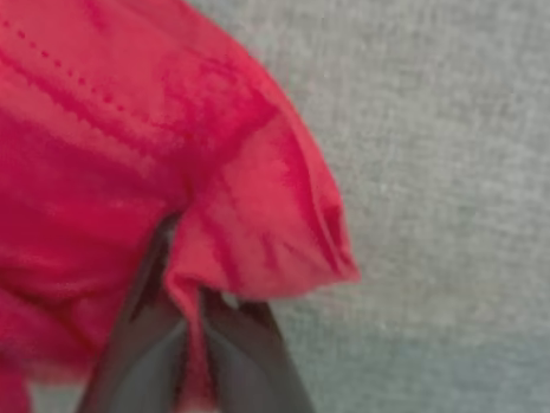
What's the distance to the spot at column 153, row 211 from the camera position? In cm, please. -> 9.4
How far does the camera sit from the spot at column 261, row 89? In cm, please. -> 8.9
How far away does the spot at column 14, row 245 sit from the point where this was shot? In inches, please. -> 3.6
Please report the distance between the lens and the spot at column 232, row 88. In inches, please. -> 3.5
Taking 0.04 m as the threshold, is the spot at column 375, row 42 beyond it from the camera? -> yep
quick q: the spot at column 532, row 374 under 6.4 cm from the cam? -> nope
